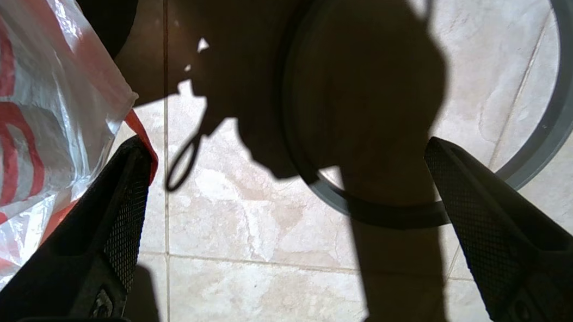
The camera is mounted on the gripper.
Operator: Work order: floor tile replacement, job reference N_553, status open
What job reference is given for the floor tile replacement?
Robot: The job reference is N_553.
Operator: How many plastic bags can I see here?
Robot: Just one
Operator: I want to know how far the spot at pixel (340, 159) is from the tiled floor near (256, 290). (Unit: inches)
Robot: 7.1 inches
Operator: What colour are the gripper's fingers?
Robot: Black
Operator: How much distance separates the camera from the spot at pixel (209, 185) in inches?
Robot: 13.1 inches
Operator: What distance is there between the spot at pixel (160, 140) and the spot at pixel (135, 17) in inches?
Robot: 4.1 inches
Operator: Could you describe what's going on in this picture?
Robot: A wrist or hand-held camera looks down at a pale tiled floor, with two dark gripper fingers reaching in from the sides. A crinkly plastic bag with red markings hangs by the left finger, and a grey curved ring shape arcs across the right side. Dark shadows fall over much of the tiles.
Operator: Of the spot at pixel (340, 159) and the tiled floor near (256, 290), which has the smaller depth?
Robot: the spot at pixel (340, 159)
